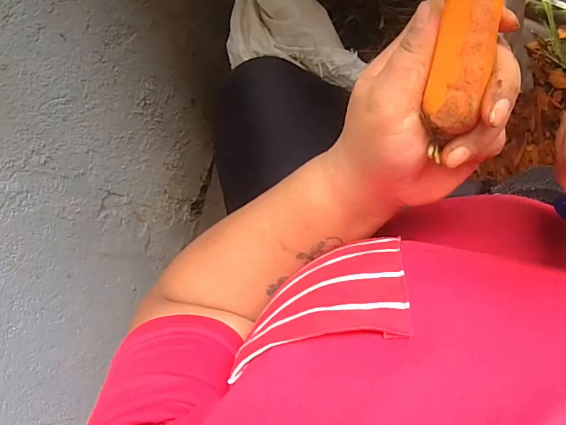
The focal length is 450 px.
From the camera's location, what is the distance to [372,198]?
0.825 feet

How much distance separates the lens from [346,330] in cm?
20.9

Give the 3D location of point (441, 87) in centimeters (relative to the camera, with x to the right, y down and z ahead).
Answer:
(6.9, -5.9, 18.9)

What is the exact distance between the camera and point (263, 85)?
1.782 feet

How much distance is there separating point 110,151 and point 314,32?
0.365 meters

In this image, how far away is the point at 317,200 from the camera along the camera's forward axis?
0.267 metres

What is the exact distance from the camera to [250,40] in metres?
0.629

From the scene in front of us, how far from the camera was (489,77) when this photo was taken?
18.3 centimetres

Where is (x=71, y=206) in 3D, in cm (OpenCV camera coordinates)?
(-32.7, -1.7, 62.3)

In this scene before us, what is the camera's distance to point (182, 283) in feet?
1.107

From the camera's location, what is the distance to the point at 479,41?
0.172 meters

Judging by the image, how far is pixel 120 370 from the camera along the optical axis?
26.5 cm

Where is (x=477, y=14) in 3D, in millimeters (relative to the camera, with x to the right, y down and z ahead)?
(77, -88, 165)
